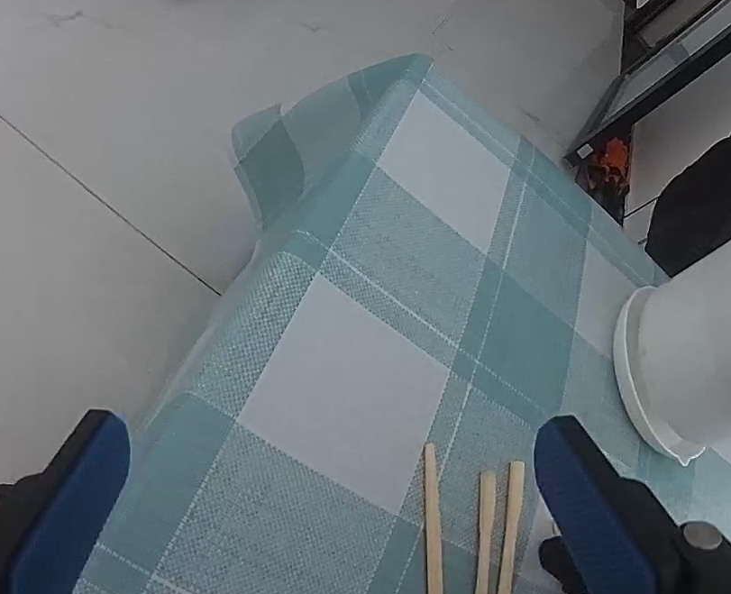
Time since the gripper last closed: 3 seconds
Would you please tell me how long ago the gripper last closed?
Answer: The gripper last closed 3 seconds ago.
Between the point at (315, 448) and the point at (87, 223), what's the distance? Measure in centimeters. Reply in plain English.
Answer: Approximately 52.1 cm.
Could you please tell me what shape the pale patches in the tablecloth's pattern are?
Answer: They are rectangular.
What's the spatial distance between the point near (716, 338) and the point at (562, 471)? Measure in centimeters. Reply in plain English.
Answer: Estimated: 20.0 cm.
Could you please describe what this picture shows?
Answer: A gripper with two blue-padded fingers is above a table covered with a teal and white checked cloth, with some thin wooden sticks and a white pot-like container on it.
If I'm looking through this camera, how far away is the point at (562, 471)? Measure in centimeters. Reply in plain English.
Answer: The depth is 9.9 cm.
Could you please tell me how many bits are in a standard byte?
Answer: Eight bits
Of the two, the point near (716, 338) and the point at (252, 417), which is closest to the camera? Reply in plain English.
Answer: The point at (252, 417), by the look of it.
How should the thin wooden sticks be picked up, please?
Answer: Gently, gripping across their narrow width.
